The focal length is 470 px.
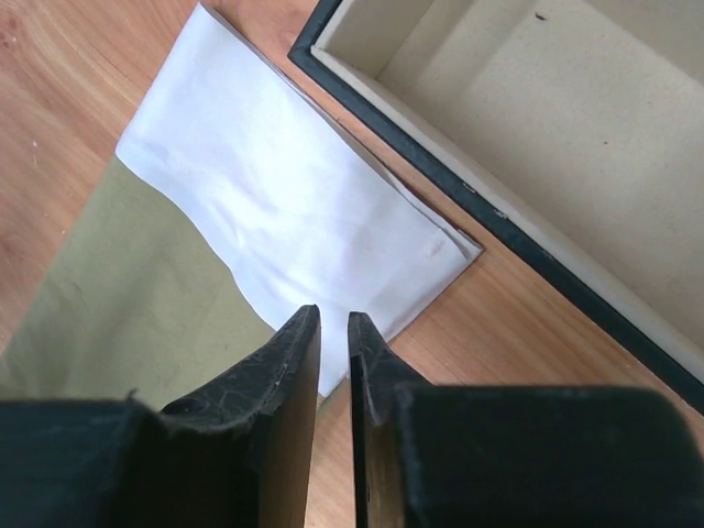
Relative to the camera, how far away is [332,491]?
0.21 meters

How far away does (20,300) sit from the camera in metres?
0.27

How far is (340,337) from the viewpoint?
194 mm

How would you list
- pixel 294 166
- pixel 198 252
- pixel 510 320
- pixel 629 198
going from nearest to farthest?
pixel 629 198
pixel 510 320
pixel 294 166
pixel 198 252

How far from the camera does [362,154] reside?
0.582 ft

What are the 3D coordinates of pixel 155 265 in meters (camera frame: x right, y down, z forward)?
(-0.093, 0.001, 0.224)

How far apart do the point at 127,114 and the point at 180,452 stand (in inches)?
8.32

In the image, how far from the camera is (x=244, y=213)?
20.2 cm

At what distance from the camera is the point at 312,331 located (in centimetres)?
13.5

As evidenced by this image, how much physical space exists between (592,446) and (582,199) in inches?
5.26

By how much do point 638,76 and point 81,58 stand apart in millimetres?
232

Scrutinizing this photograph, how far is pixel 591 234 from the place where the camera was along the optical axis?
149mm

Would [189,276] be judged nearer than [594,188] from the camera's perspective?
No

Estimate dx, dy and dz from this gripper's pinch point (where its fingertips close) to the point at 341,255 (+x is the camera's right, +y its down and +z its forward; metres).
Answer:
(0.002, -0.020, 0.038)

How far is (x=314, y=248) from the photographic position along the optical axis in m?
0.19

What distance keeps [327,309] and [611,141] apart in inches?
4.62

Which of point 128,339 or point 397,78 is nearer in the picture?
point 397,78

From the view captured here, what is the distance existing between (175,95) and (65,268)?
112 mm

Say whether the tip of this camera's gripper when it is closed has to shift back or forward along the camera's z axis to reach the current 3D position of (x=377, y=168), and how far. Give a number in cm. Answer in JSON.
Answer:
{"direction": "forward", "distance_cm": 2.7}

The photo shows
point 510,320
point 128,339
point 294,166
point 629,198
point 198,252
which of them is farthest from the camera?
point 128,339

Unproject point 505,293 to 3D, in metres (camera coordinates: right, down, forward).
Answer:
(0.054, 0.010, 0.167)

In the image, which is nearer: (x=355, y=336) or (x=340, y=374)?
(x=355, y=336)

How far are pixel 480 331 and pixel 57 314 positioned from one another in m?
0.22

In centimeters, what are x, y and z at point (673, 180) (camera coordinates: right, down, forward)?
(9.5, -2.5, 13.8)

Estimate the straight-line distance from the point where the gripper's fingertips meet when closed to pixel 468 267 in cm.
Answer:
5.4

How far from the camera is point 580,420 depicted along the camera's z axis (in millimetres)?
32

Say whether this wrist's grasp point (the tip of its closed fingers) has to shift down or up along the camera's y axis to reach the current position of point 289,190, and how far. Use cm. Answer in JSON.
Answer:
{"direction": "up", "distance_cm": 4.7}
